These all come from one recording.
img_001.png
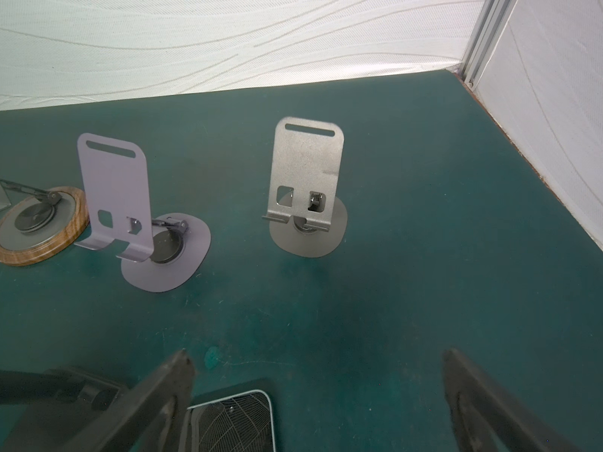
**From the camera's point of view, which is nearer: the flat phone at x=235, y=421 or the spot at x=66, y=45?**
The flat phone at x=235, y=421.

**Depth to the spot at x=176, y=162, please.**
Approximately 13.6 inches.

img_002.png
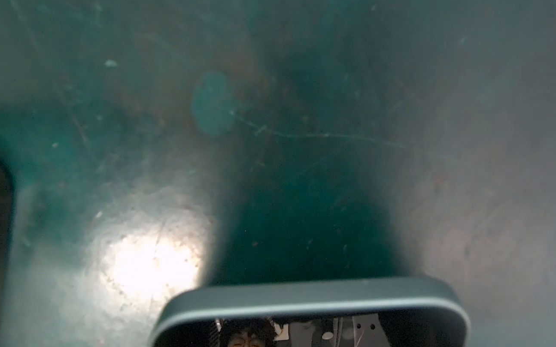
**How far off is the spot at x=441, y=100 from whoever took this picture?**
Approximately 3.0 inches.

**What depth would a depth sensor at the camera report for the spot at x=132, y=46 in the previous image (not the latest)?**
Approximately 15.5 inches.

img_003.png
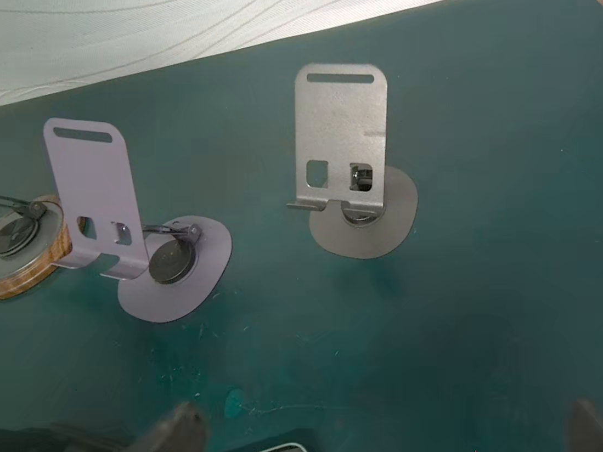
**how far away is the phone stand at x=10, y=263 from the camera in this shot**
Approximately 14.1 inches.

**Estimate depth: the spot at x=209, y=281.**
Approximately 11.6 inches.

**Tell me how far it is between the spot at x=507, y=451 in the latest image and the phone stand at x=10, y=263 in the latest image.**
Approximately 15.2 inches.

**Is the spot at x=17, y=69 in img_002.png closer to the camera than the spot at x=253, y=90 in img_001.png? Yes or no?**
Yes.

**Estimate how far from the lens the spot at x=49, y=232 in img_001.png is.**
Approximately 11.2 inches.

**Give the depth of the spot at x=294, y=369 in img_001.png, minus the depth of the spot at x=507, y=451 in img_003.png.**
1.3 inches.

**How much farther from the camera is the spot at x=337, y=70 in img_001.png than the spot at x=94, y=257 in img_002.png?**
13.4 inches.

